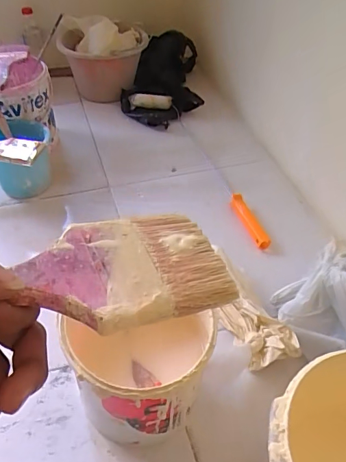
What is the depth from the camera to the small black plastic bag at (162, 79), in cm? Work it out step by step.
Edge pixels: (165, 31), (165, 129)
True size parallel to the image plane ≈ 27.0 cm
Apparent size = 129 - 31 = 98 px
Focal length ≈ 410 px
Distance = focal length · true size / apparent size = 410 · 27.0 / 98 = 113.0 cm
